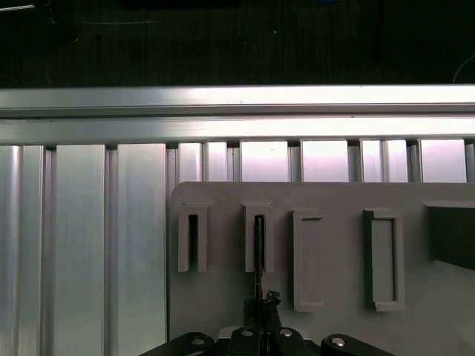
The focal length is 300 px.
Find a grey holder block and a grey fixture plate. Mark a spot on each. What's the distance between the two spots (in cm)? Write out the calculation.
Grey holder block: pixel (383, 222), depth ≈ 17.5 cm
Grey fixture plate: pixel (364, 278), depth ≈ 18.2 cm
Difference in the image plane ≈ 3.7 cm
Depth difference = 18.2 - 17.5 = 0.7 cm
Total distance = √(difference in the image plane² + depth difference²) = √(3.7² + 0.7²) = 3.8 cm
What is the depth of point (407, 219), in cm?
18.5
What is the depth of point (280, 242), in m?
0.181
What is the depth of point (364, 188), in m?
0.185
